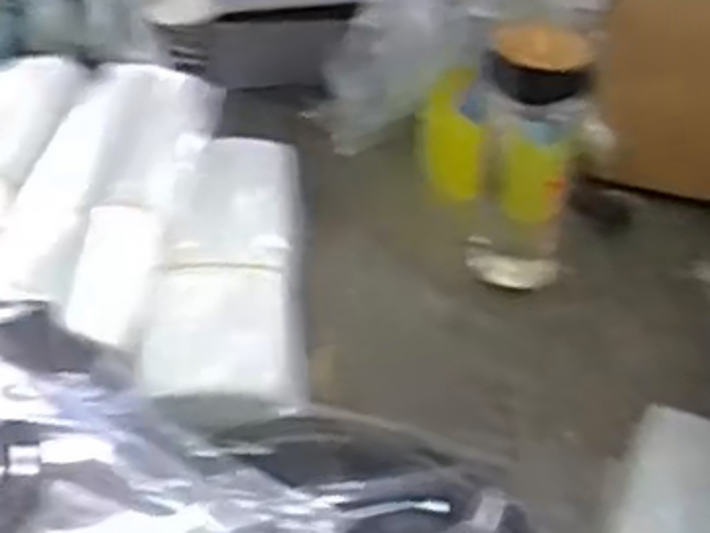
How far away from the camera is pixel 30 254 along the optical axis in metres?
0.791

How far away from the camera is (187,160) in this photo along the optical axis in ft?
2.845

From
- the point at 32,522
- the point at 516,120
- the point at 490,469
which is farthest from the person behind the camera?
the point at 516,120

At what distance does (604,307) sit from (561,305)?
0.113ft

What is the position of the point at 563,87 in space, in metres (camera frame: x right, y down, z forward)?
(0.129, -0.111, 0.767)

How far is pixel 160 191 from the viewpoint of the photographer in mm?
839

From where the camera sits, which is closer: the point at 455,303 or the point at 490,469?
the point at 490,469

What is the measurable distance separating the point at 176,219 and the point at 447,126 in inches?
9.71

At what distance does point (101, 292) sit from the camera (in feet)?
2.504

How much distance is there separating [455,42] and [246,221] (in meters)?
0.249

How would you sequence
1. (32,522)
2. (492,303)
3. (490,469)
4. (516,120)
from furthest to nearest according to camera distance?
(492,303)
(516,120)
(490,469)
(32,522)

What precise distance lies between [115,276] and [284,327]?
109mm

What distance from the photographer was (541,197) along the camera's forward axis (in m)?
0.828

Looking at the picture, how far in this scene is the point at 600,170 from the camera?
978 millimetres

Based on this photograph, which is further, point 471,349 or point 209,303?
point 471,349

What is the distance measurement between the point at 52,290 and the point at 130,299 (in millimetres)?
48

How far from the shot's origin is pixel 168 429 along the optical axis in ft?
2.242

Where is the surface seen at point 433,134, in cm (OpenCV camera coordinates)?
(6.1, -10.3, 97.2)

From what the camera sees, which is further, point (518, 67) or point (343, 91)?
point (343, 91)

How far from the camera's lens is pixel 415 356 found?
0.966 m

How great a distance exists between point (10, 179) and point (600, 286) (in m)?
0.417

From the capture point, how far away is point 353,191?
102.0 cm

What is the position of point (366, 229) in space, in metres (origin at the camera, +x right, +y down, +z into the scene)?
(0.010, -0.030, 1.010)
